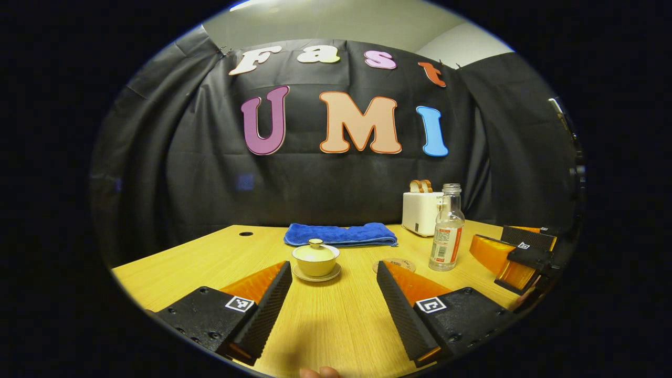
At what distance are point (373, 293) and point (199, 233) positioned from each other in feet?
2.554

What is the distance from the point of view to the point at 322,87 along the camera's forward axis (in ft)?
1.943

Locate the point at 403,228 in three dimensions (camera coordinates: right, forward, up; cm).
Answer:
(26.8, 61.5, -16.1)

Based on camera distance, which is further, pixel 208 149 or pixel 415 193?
pixel 208 149

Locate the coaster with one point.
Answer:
[397, 262]

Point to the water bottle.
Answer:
(448, 228)

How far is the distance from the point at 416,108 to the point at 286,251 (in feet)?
2.722

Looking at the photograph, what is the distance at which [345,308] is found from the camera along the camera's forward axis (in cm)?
17.9

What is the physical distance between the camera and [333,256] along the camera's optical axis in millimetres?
262

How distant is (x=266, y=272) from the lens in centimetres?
11.6

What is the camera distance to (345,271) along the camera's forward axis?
0.302 metres

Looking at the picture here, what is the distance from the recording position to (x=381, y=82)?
0.612 meters

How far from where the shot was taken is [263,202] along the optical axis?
2.136 ft

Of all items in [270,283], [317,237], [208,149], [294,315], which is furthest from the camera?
[208,149]

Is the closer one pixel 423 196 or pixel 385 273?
pixel 385 273

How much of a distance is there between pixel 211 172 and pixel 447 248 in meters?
0.869

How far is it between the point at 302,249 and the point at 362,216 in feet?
1.416

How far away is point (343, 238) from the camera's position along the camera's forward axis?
0.438 m

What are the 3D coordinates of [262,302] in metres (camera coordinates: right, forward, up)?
(-0.045, 0.074, -0.075)
